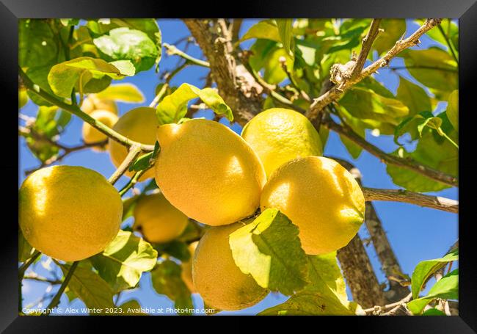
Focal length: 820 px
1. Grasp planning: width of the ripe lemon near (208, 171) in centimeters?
The ripe lemon near (208, 171): about 6.1 cm.
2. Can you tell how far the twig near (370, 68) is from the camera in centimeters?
Depth: 54.3 cm.
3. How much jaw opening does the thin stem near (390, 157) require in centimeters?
0.8 cm or so.
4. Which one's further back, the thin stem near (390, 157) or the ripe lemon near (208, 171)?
It's the thin stem.
